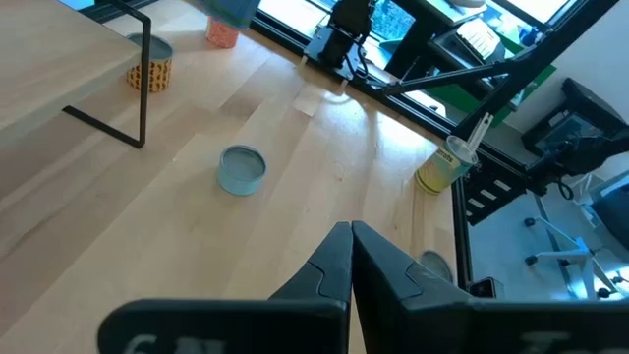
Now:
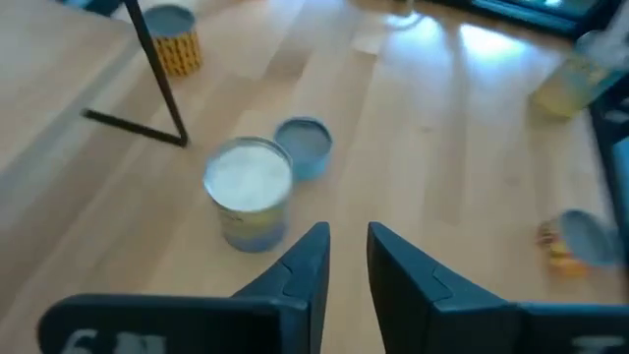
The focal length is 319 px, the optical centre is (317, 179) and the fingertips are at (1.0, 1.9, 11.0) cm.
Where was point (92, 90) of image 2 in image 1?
[95, 84]
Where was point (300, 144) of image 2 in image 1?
[240, 166]
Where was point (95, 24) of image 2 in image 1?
[108, 34]
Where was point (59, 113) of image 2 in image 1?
[60, 95]
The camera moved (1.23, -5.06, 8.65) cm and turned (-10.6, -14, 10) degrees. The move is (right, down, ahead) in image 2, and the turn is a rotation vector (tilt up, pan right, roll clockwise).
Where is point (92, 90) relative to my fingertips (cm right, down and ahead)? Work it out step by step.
In image 1: (95, 84)
Lens distortion: small
Corrected for the turn = (95, 84) rotated by (10.6, 14, -10) degrees = (170, 65)
Shift in x = 170 - 92 = 78 px
Pixels from centre = 170 - 317 = -147 px
Depth = (focal length × move right - pixels from centre × move ahead) / shift = (319 × 1.23 - (-147) × 8.65) / 78 = (392.37 - (-1271.55)) / 78 = 1663.92 / 78 = 21.3 cm
Right of the camera ≈ -15.2 cm
Down from the camera ≈ -6.0 cm
From the fingertips = (right, down, depth) - fingertips = (-15.2, -6.0, 21.3) - (1.0, 1.9, 11.0) = (-16.2, -7.9, 10.3) cm
Between the fingers? no
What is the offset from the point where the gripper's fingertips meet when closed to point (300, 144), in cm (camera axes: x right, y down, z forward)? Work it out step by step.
In image 1: (240, 166)
Lens distortion: small
Corrected for the turn = (240, 166) rotated by (10.6, 14, -10) degrees = (312, 114)
Shift in y = 114 - 144 = -30 px
Pixels from centre = 114 - 179 = -65 px
Depth = (focal length × move down - pixels from centre × move ahead) / shift = (319 × (-5.06) - (-65) × 8.65) / (-30) = (-1614.14 - (-562.25)) / (-30) = -1051.89 / (-30) = 35.1 cm
Right of the camera = (x - centre x) × depth / focal length = (300 - 317) × 35.1 / 319 = -1.9 cm
Down from the camera = (y - centre y) × depth / focal length = (144 - 179) × 35.1 / 319 = -3.9 cm
From the fingertips = (right, down, depth) - fingertips = (-1.9, -3.9, 35.1) - (1.0, 1.9, 11.0) = (-2.9, -5.8, 24.1) cm
Between the fingers? no
